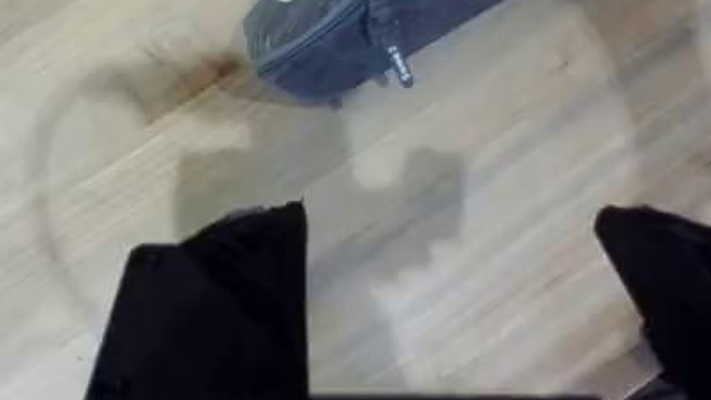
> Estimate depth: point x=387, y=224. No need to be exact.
451 millimeters
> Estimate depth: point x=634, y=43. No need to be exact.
478 millimeters
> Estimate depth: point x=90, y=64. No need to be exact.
397 millimeters
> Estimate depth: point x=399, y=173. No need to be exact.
449 millimeters
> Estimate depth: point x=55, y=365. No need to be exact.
411 millimeters
